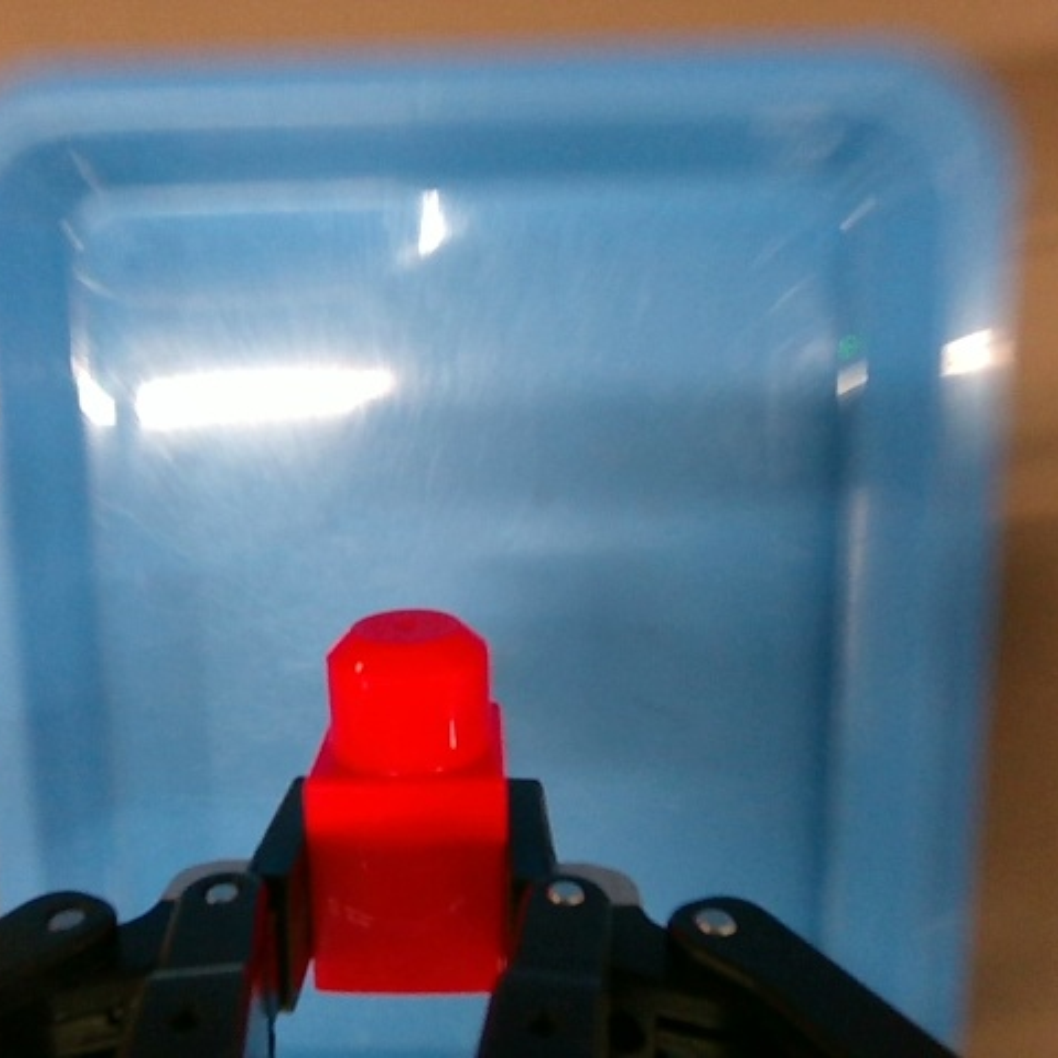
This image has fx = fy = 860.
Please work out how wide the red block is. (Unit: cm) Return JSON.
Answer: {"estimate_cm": 3.0}
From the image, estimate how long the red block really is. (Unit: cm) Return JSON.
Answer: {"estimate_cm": 5.9}
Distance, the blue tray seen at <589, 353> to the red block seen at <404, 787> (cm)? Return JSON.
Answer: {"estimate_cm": 15.0}
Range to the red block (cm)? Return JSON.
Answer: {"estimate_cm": 12.7}
